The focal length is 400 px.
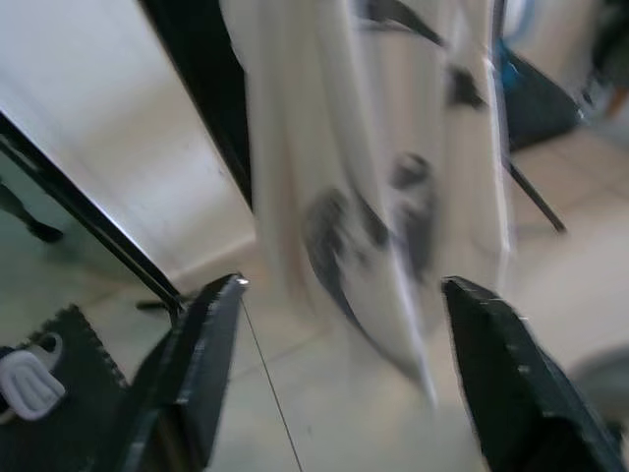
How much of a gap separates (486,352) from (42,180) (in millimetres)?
954

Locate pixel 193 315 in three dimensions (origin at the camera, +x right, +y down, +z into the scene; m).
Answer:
(-0.026, 0.018, 0.085)

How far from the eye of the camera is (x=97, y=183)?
3.011 feet

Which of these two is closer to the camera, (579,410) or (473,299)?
(579,410)

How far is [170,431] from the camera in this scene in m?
0.067

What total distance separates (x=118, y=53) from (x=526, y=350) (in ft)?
3.022

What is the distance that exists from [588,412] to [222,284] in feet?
0.256

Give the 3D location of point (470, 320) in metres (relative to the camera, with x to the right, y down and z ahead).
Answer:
(0.036, 0.021, 0.094)

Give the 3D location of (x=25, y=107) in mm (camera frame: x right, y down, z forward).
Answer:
(-581, -250, 799)

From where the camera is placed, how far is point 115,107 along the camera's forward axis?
843 mm

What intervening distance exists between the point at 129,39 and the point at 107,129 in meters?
0.192

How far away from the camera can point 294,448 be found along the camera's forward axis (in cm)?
92.3

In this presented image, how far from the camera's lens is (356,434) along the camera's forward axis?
902 millimetres

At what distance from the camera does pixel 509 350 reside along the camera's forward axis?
7.6cm

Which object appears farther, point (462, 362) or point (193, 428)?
point (462, 362)

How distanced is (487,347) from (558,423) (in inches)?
0.81

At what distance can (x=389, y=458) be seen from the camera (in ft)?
2.795

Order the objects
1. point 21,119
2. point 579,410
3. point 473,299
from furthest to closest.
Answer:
point 21,119 → point 473,299 → point 579,410

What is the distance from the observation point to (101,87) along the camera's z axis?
0.817 metres

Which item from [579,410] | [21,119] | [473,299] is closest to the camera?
[579,410]

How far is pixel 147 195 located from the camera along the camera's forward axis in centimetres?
97.6

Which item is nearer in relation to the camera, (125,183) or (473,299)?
(473,299)

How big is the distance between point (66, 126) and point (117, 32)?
0.223 m
